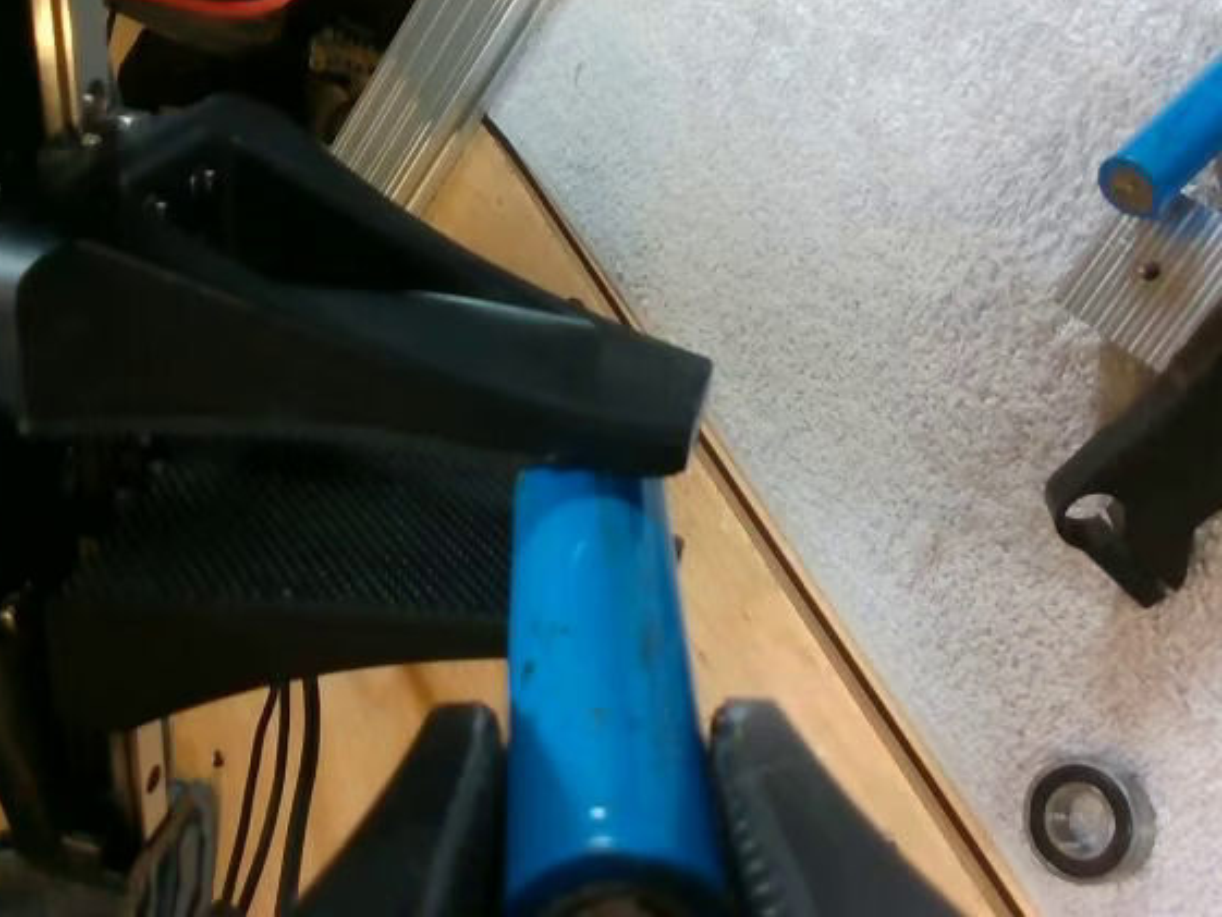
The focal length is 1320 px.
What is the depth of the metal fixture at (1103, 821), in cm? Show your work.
Real size ≈ 3.3 cm
Opposite edges: (1027, 821), (1153, 821)
Size in the image = 1153 − 1027 = 126 px
Distance from the camera = focal length × real size ÷ size in the image = 1320 × 3.3 ÷ 126 = 34.6 cm
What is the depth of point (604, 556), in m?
0.126
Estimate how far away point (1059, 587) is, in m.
0.367
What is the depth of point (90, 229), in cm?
14.8
